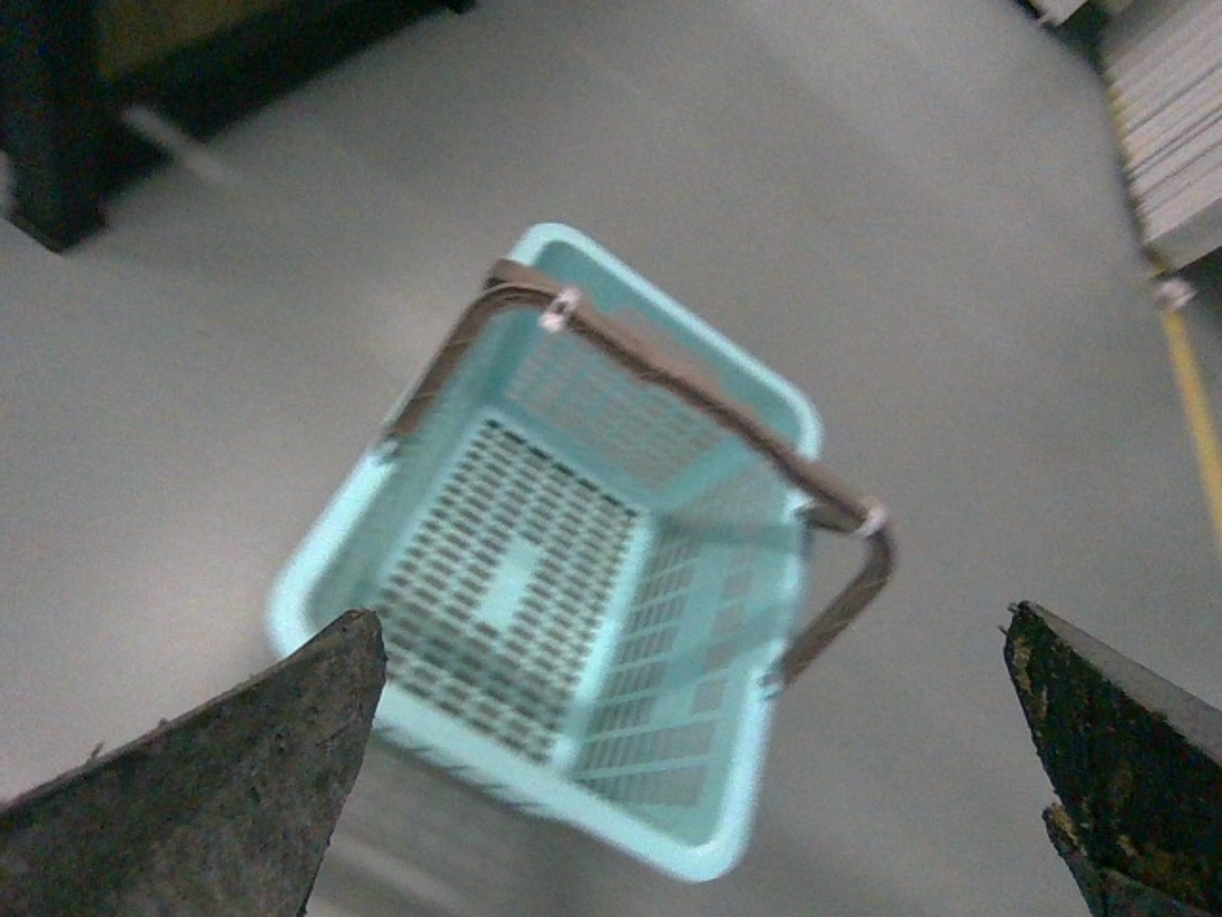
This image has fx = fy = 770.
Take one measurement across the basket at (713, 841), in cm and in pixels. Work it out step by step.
Actual size ≈ 28.2 cm
Opposite edges: (387, 420), (780, 692)
Size in the image = sqrt((780 - 387)^2 + (692 - 420)^2) = 478 px
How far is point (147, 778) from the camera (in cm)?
6.5
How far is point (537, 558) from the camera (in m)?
0.671
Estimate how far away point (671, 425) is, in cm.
65.2
